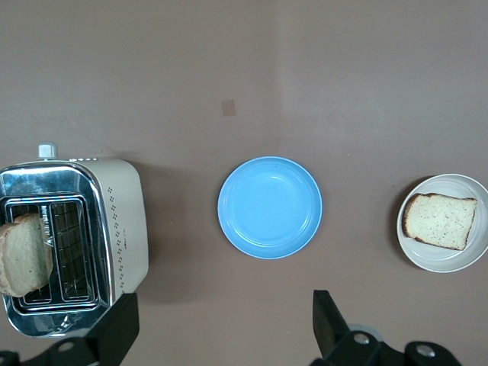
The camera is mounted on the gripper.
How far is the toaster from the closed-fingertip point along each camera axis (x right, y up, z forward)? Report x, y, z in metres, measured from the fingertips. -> (-0.203, 0.044, 0.230)
